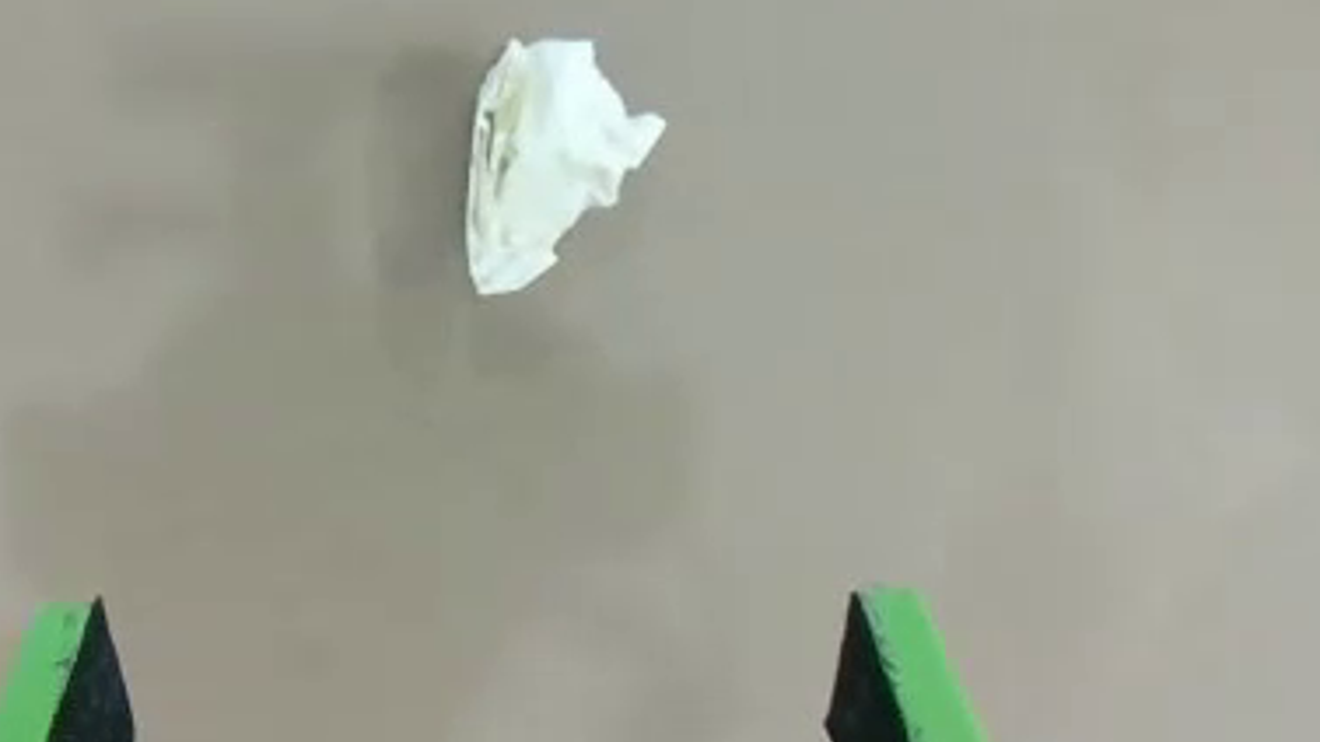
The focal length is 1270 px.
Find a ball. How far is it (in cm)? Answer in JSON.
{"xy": [551, 162], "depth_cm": 28.1}
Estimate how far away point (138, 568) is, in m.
0.286
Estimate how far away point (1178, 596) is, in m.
0.330
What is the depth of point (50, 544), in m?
0.283
